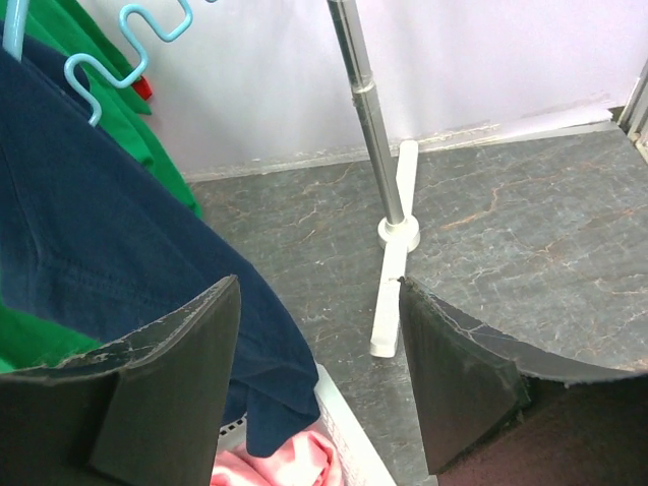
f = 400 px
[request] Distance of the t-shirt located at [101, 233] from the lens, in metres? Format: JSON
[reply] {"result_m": 0.223}
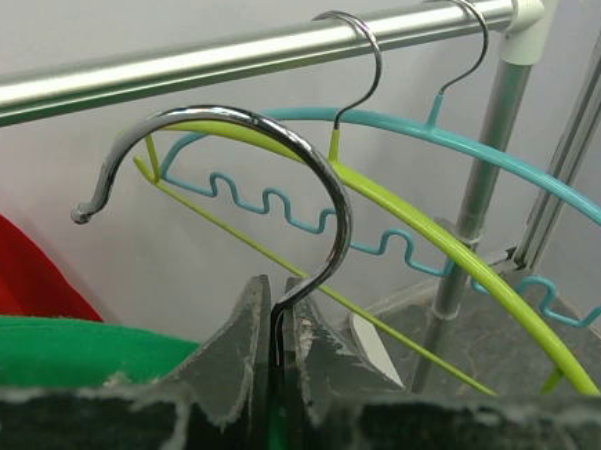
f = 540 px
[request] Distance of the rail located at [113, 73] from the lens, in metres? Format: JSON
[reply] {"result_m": 0.218}
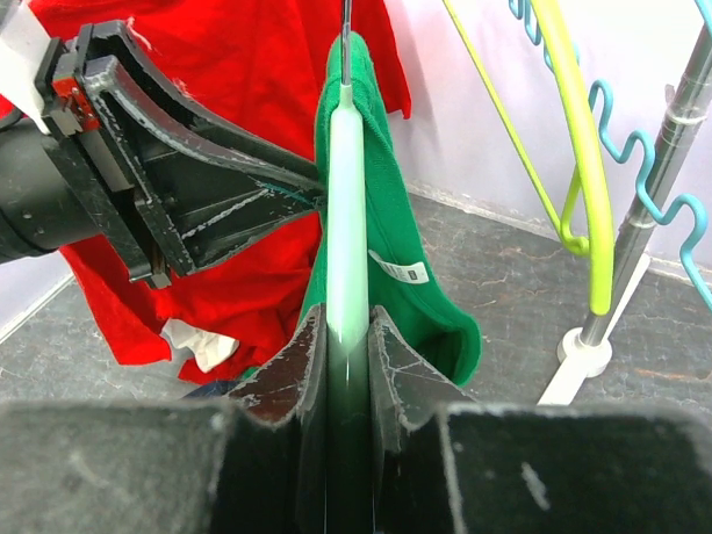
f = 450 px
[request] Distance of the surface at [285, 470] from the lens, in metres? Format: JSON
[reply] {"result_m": 0.052}
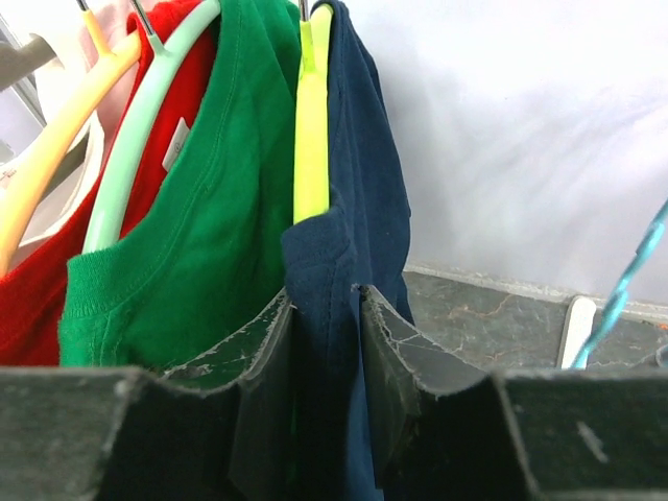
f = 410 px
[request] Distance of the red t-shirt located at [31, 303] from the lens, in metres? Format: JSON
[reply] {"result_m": 0.141}
